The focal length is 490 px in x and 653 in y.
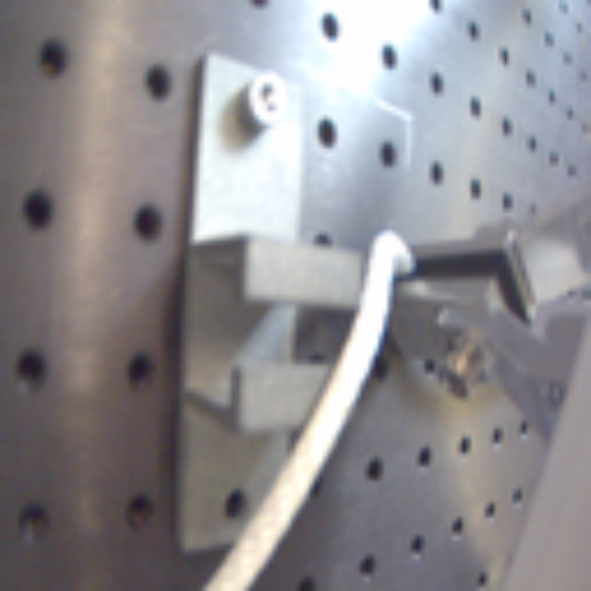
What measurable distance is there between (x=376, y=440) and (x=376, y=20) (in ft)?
0.330

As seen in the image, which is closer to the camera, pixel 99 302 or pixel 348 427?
pixel 99 302

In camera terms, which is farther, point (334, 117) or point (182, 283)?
point (334, 117)

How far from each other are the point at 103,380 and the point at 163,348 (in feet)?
0.049

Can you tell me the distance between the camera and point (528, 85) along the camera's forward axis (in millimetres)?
207

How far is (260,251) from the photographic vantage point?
0.089 metres

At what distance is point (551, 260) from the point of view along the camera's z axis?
0.361 ft

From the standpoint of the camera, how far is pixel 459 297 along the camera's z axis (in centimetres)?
11.3

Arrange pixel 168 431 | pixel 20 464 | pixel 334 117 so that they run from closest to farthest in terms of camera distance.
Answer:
pixel 20 464, pixel 168 431, pixel 334 117

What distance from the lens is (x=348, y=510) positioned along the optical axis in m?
0.142

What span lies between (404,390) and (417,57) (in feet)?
0.280

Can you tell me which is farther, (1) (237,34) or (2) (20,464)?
(1) (237,34)

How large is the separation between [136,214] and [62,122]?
0.026 m

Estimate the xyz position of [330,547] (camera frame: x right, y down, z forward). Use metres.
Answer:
(0.009, 0.056, 0.138)

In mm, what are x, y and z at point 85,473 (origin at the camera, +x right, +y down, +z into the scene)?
(-47, 29, 96)

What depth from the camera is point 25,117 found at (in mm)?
87

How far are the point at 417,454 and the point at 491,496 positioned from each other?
5.8 cm

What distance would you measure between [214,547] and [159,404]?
1.26 inches

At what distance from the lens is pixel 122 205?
0.330ft

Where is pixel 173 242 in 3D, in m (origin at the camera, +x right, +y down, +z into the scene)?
(-0.029, -0.010, 0.108)

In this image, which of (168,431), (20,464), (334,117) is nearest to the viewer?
(20,464)

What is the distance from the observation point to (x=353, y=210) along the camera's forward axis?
0.140 m

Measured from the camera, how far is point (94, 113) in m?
0.096
